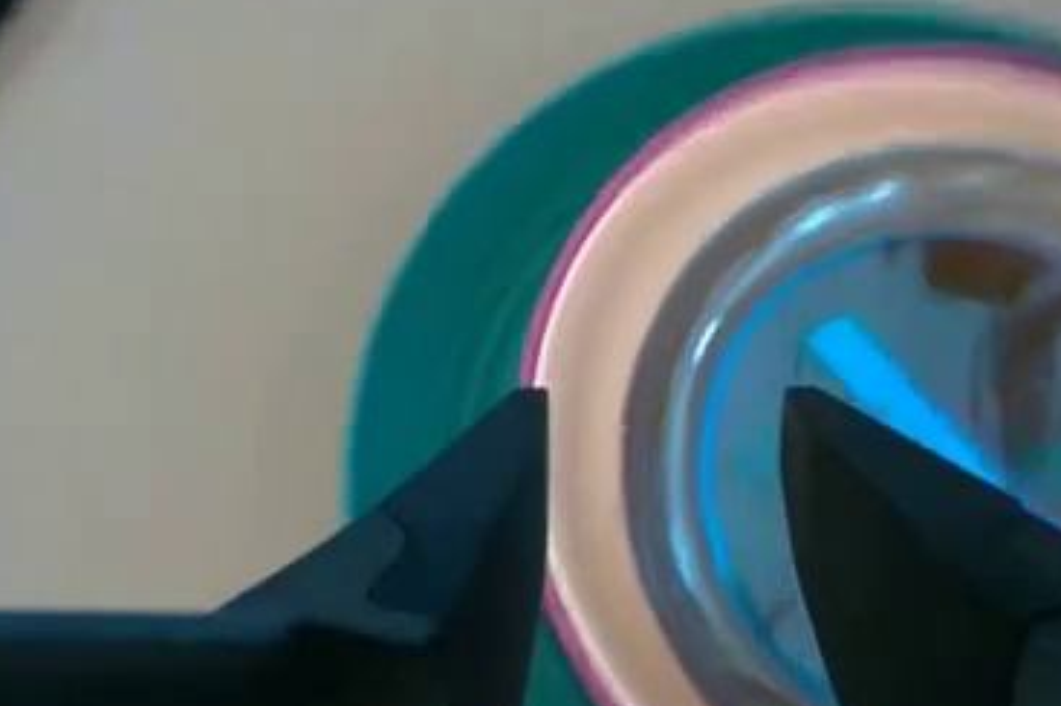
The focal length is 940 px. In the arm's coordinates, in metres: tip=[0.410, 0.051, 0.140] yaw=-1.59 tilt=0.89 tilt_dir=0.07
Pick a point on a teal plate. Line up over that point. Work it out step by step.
Teal plate: at (440, 366)
Going straight down, the gripper lands at: (679, 596)
Gap right in the picture ≈ -0.057 m
Gap up in the picture ≈ 0.060 m
Picture right, in the arm's axes = (cos(yaw), sin(yaw)) = (cos(-1.59), sin(-1.59)) = (-0.019, -1.000)
Picture up, in the arm's axes = (-sin(yaw), cos(yaw)) = (1.000, -0.019)
Move = gap right × picture right + gap up × picture up = -0.057 × (-0.019, -1.000) + 0.060 × (1.000, -0.019) = (0.061, 0.056) m
Goal = tip + move = (0.410, 0.051) + (0.061, 0.056) = (0.471, 0.107) m
Length of the move = √(0.061² + 0.056²) = 0.083 m
Already lined up (within 0.02 m)? 0.083 ≥ 0.02, so no
